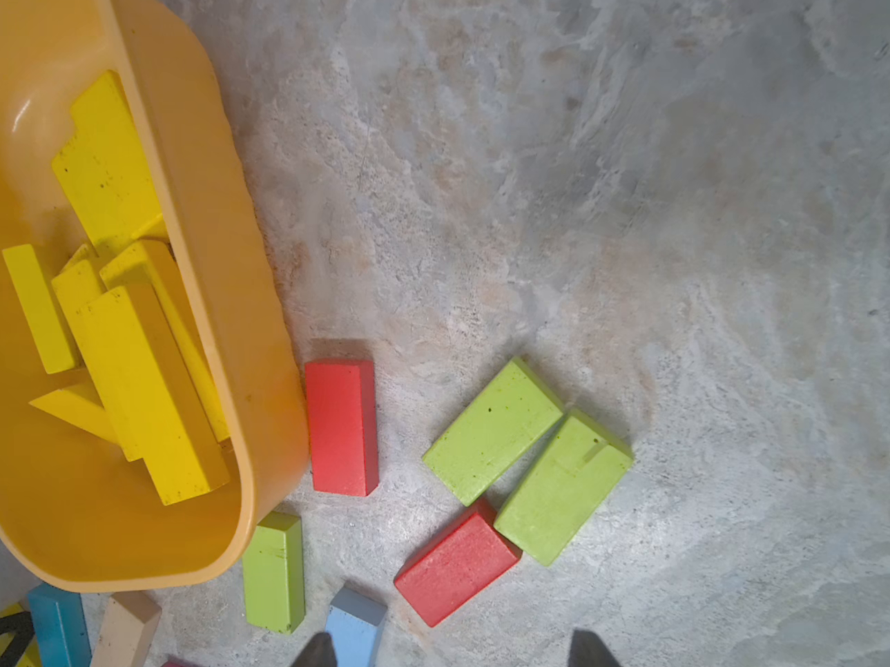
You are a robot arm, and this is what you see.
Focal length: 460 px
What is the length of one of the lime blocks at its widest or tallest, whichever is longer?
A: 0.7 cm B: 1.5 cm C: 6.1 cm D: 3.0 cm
C
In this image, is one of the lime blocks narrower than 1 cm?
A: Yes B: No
B
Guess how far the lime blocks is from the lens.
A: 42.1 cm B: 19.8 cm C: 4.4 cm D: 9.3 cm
B
